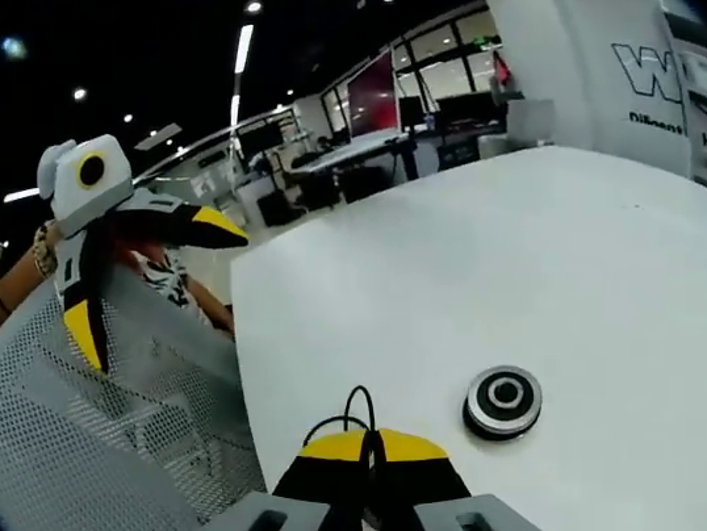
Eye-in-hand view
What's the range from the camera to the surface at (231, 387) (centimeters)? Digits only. 22.6
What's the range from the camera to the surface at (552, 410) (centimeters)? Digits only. 11.1
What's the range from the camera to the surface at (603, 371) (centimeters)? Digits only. 11.3
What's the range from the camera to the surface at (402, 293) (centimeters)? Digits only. 25.7
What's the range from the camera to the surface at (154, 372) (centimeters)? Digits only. 16.2
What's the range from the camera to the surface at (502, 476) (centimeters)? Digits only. 9.2
